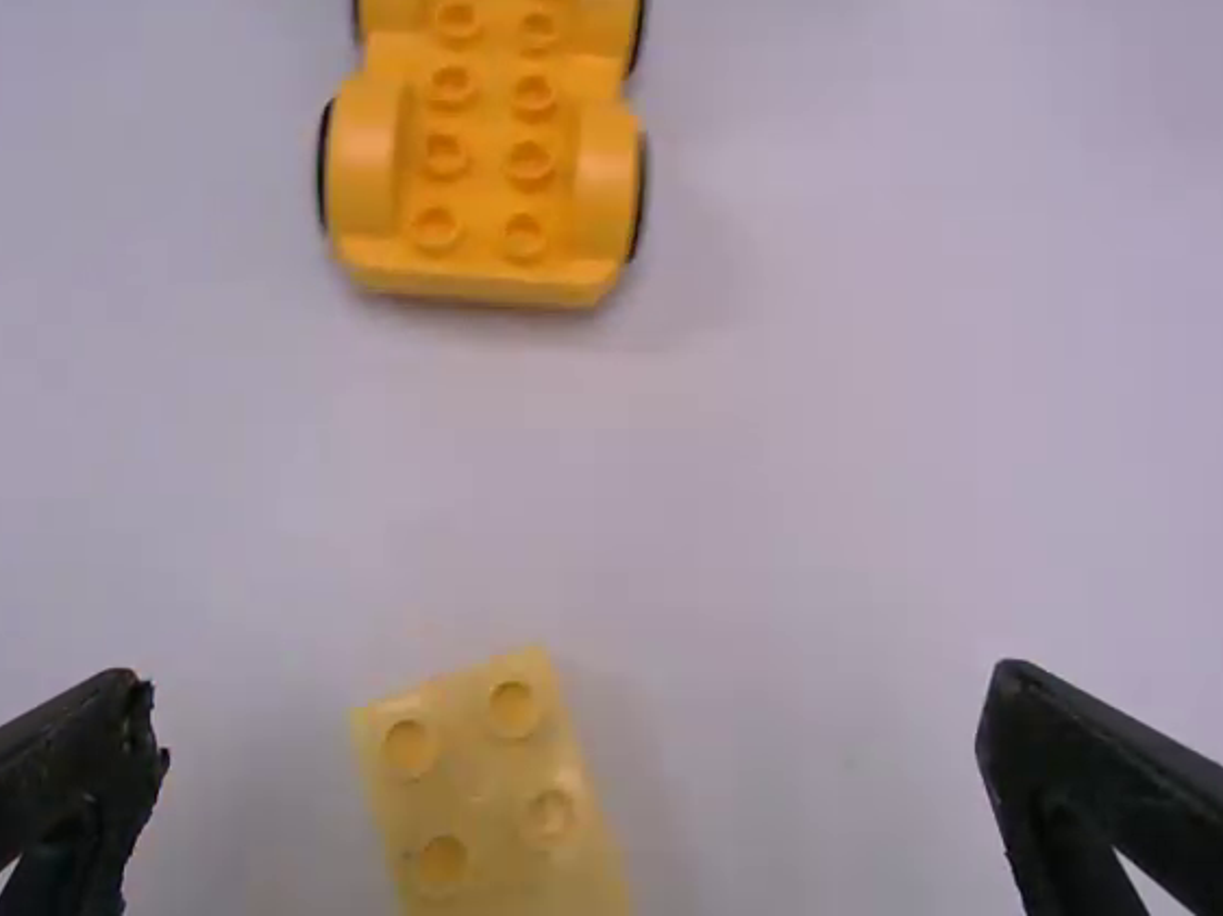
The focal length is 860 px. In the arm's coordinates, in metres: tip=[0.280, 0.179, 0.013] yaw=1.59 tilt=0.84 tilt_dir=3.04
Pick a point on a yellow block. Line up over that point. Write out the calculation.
Yellow block: pixel (484, 806)
Where the gripper would land: (539, 723)
Gap right in the image: about -0.008 m
Gap up in the image: about -0.012 m
Image right, in the arm's axes = (cos(yaw), sin(yaw)) = (cos(1.59), sin(1.59)) = (-0.019, 1.000)
Image up, in the arm's axes = (-sin(yaw), cos(yaw)) = (-1.000, -0.019)
Move = gap right * image right + gap up * image up = -0.008 * (-0.019, 1.000) + (-0.012) * (-1.000, -0.019) = (0.012, -0.008) m
New position = tip + move = (0.280, 0.179) + (0.012, -0.008) = (0.292, 0.171) m
Length of the move = sqrt(0.012^2 + (-0.008)^2) = 0.014 m
Lined up to begin with (within 0.02 m)? 0.014 < 0.02, so yes
